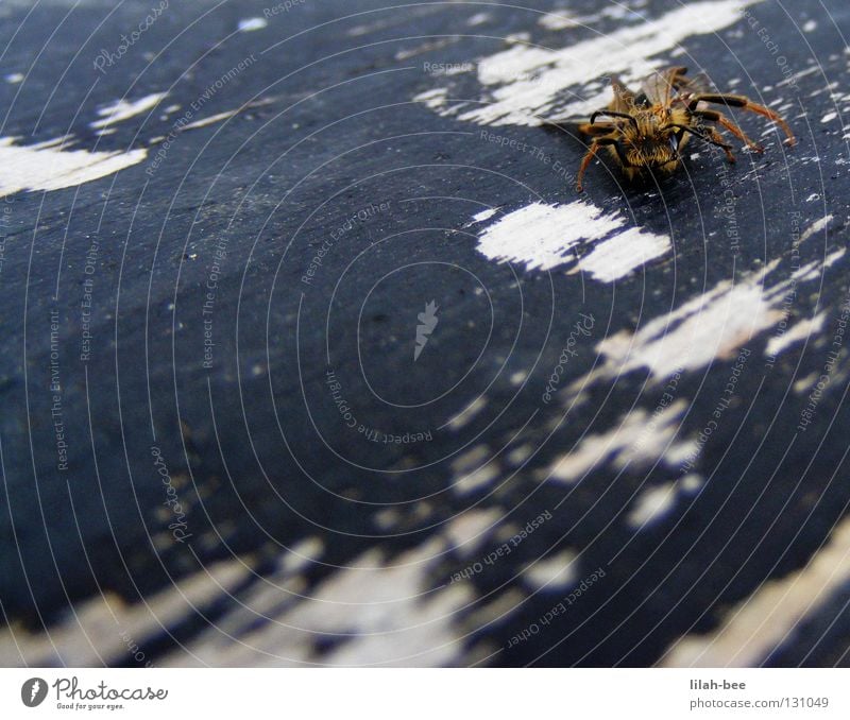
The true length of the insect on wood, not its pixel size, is 17 millimeters.
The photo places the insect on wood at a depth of 91 millimeters.
